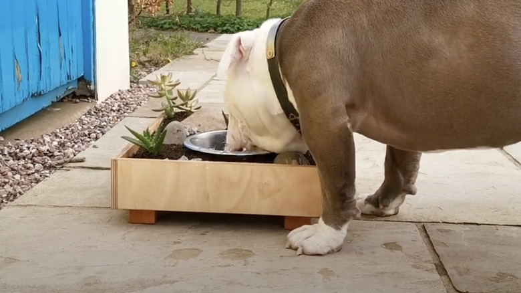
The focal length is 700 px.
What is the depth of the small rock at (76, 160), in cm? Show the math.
Edges: (69, 160), (85, 159)
True size ≈ 8.2 cm
Size in pixels = sqrt((85 - 69)^2 + (160 - 159)^2) = 16 px
Distance = focal length * true size / size in pixels = 700 * 8.2 / 16 = 358.7 cm
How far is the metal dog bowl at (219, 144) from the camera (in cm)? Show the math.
Edges: (187, 147), (268, 151)
True size ≈ 36.7 cm
Size in pixels = sqrt((268 - 187)^2 + (151 - 147)^2) = 81 px
Distance = focal length * true size / size in pixels = 700 * 36.7 / 81 = 317.2 cm
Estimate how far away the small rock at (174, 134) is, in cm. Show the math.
Edges: (165, 134), (187, 134)
True size ≈ 10.0 cm
Size in pixels = 187 - 165 = 22 px
Distance = focal length * true size / size in pixels = 700 * 10.0 / 22 = 318.2 cm
